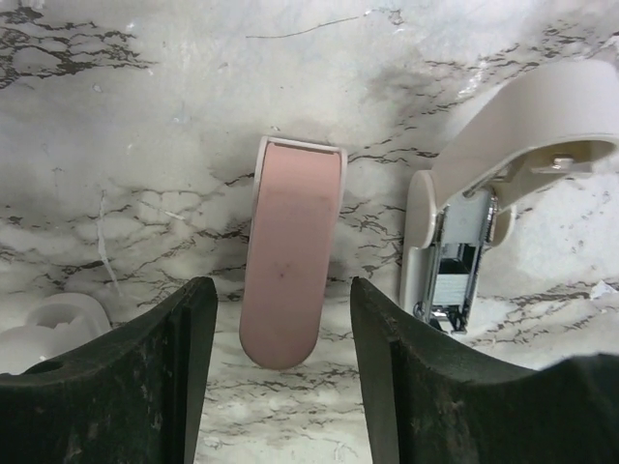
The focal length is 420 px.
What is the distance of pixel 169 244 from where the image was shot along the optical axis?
15.6 cm

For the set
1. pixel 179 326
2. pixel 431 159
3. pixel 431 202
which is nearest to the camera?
pixel 179 326

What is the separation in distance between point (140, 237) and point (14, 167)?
0.163ft

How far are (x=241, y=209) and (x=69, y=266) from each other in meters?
0.07

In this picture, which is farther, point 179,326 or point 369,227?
point 369,227

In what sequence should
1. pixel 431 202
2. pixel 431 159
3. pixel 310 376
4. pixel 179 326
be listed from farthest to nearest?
1. pixel 310 376
2. pixel 431 159
3. pixel 431 202
4. pixel 179 326

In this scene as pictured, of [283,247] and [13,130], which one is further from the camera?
[13,130]

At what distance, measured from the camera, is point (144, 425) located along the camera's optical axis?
7.9cm

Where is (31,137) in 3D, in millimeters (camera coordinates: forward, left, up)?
(141, 96, 33)

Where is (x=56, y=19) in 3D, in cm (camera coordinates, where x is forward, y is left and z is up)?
(12.9, 8.0, 6.7)

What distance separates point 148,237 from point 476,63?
12.9 cm

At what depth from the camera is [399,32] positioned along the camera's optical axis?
13.4 centimetres

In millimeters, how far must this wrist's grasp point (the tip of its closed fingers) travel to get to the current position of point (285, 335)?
29

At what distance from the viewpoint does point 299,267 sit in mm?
119

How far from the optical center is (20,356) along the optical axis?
12.8cm

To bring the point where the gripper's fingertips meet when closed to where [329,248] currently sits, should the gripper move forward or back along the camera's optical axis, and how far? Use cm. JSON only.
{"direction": "back", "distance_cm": 3.0}

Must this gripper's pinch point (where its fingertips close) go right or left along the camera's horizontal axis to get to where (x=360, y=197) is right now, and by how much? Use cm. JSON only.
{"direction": "right", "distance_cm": 2.8}

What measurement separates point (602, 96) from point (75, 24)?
143mm

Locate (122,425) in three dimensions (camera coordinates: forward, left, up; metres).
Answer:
(0.069, 0.032, -0.033)

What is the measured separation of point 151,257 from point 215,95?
6.5cm

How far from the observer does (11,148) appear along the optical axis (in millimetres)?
142

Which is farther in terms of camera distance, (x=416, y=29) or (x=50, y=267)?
(x=50, y=267)

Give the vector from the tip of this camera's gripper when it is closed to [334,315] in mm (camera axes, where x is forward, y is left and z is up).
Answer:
(20, -20, -14)

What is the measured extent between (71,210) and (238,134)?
0.225 feet

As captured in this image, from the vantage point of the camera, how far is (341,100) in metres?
0.14

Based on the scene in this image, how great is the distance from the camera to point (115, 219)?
0.15m

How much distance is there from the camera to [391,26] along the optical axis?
0.13 m
